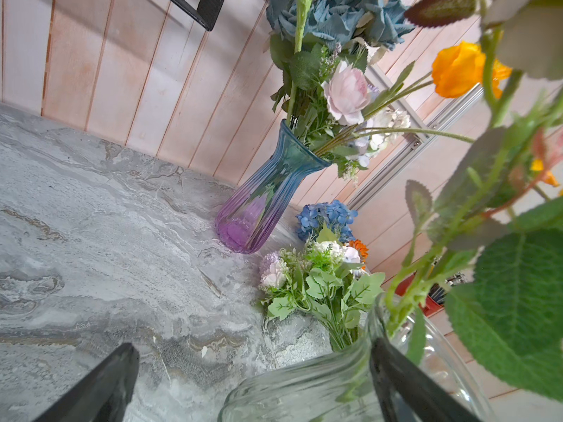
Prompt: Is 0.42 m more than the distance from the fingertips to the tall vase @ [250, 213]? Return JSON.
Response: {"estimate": true}

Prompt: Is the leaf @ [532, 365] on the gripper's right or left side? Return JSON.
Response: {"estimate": "right"}

